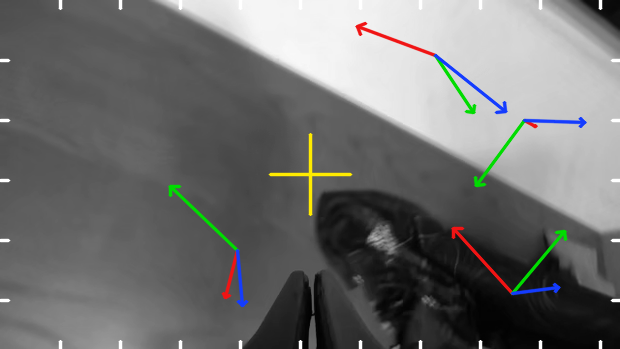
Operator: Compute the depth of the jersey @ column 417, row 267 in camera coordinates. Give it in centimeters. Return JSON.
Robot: {"value_cm": 62.4}
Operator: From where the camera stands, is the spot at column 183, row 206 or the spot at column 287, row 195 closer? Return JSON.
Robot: {"value": "spot at column 183, row 206"}
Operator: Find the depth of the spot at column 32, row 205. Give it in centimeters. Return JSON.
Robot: {"value_cm": 44.2}
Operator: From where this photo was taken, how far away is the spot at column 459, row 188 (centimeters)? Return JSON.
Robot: {"value_cm": 79.0}
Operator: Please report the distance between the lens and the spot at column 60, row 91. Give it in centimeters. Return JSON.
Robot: {"value_cm": 50.4}
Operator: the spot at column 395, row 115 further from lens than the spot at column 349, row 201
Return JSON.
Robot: {"value": true}
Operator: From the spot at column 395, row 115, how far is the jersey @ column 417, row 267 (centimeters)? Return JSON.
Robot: {"value_cm": 35.0}
